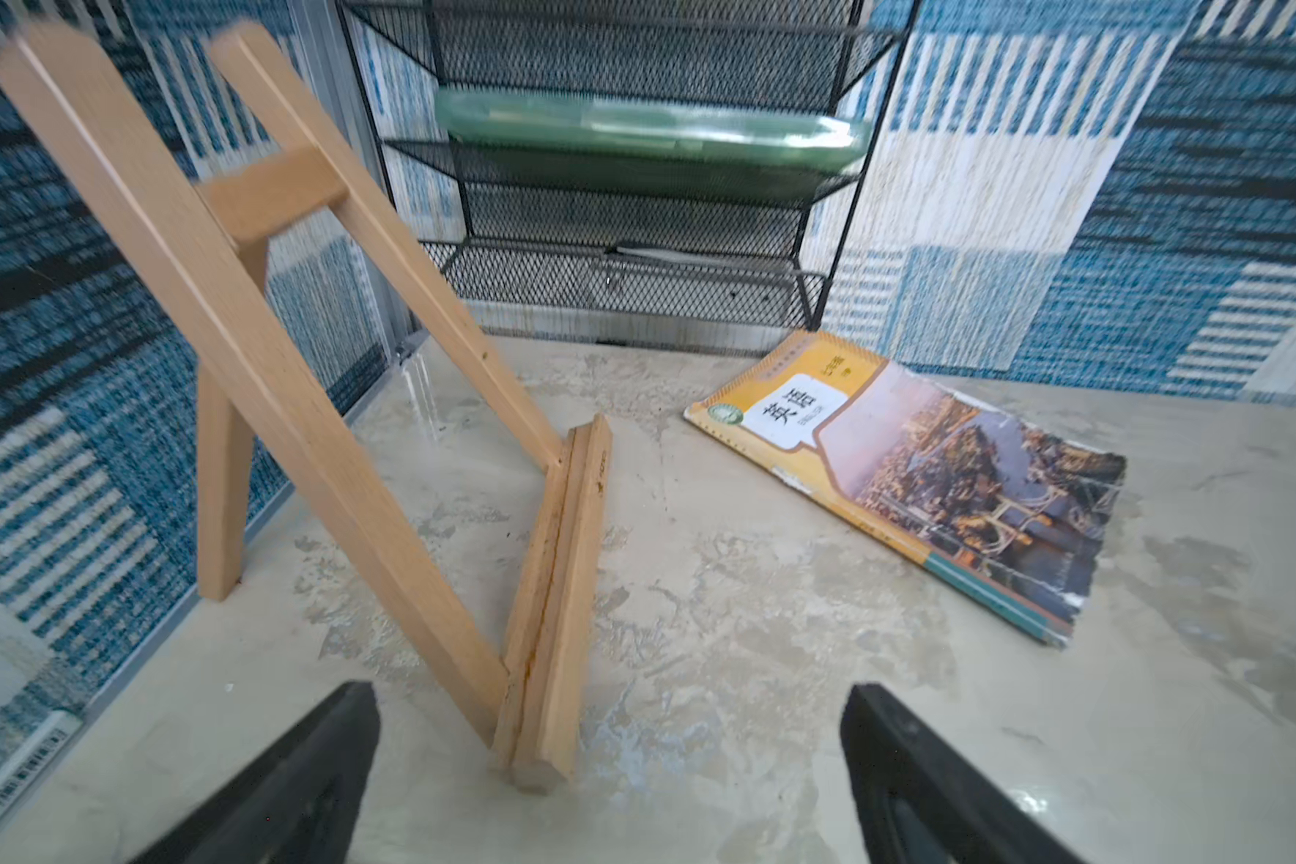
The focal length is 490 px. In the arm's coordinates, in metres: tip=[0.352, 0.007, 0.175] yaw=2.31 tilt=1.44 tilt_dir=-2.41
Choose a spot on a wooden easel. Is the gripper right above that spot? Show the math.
Wooden easel: pixel (552, 610)
Spot straight below the gripper: below the image
Gap right in the image: about -0.026 m
Gap up in the image: about 0.087 m
Image right, in the arm's axes = (cos(yaw), sin(yaw)) = (cos(2.31), sin(2.31)) = (-0.674, 0.739)
Image up, in the arm's axes = (-sin(yaw), cos(yaw)) = (-0.739, -0.674)
Move = gap right * image right + gap up * image up = -0.026 * (-0.674, 0.739) + 0.087 * (-0.739, -0.674) = (-0.047, -0.078) m
Target = tip + move = (0.352, 0.007) + (-0.047, -0.078) = (0.305, -0.071) m
Distance to move = sqrt((-0.047)^2 + (-0.078)^2) = 0.091 m
Lined up (within 0.02 m)? 0.091 >= 0.02, so no
